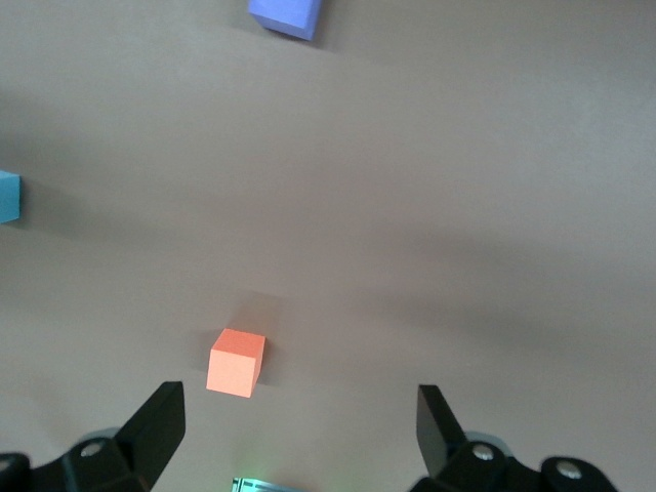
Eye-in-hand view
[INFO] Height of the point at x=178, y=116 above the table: 0 millimetres.
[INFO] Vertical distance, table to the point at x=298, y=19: 59 millimetres.
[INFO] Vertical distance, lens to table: 502 millimetres.
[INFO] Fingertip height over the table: 364 millimetres.
